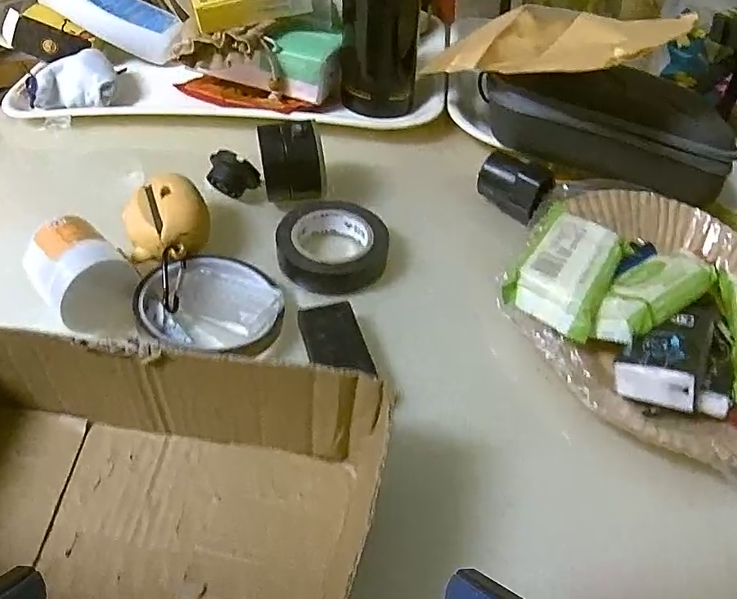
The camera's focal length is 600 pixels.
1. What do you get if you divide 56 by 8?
Dividing 56 by 8 gives 7.
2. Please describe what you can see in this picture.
A pale tabletop holds an open container in the foreground, various small objects in the middle, a dish of packets on the right and cluttered trays at the back.
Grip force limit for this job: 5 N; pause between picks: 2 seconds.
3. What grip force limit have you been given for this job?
My grip force limit is 5 N.
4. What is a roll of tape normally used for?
It is normally used for sticking, sealing or wrapping things.
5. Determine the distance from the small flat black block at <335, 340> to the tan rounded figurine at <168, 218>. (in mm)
Around 132 millimetres.
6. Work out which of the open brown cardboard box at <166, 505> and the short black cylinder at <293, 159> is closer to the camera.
The open brown cardboard box.
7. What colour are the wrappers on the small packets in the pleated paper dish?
Green and white
